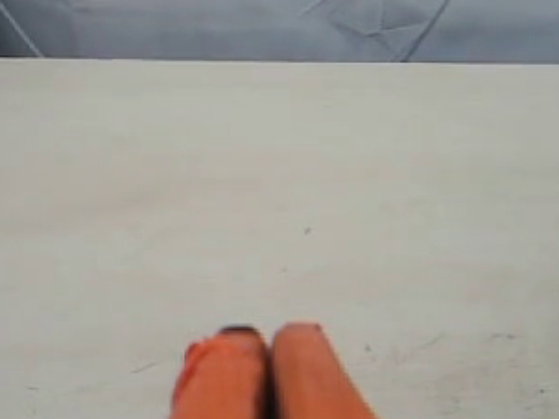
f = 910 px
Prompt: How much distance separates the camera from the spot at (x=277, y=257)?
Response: around 48.1 centimeters

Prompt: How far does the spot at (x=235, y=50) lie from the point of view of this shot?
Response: around 75.9 centimeters

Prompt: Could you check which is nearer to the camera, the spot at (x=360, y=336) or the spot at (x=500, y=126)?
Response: the spot at (x=360, y=336)

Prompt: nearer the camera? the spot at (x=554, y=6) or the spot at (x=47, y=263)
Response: the spot at (x=47, y=263)

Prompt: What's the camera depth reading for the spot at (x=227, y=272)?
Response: around 46.8 centimeters

